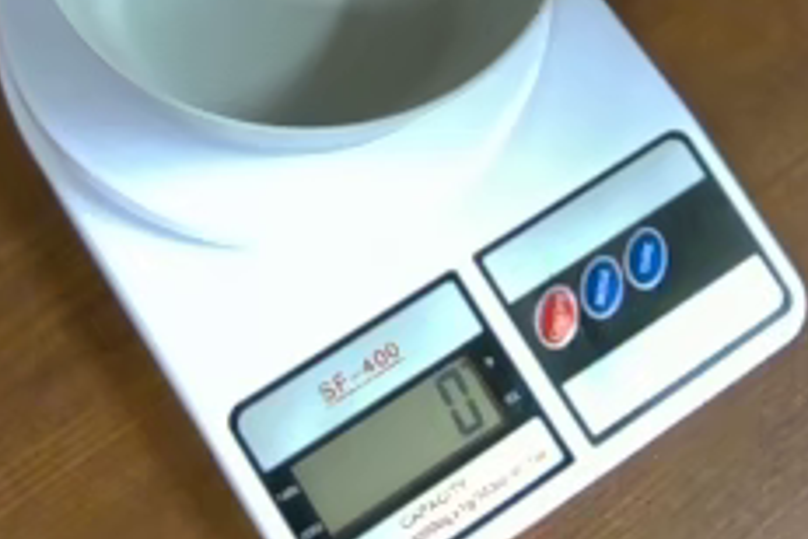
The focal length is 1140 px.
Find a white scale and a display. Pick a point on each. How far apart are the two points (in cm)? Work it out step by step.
White scale: at (449, 302), depth: about 28.4 cm
Display: at (428, 425), depth: about 27.8 cm
Gap in the image plane: about 3.0 cm
Depth gap = 28.4 - 27.8 = 0.6 cm
Total distance = sqrt(gap in the image plane^2 + depth gap^2) = sqrt(3.0^2 + 0.6^2) = 3.1 cm
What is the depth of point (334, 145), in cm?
23.5
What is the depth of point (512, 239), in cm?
29.0
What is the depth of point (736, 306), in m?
0.293
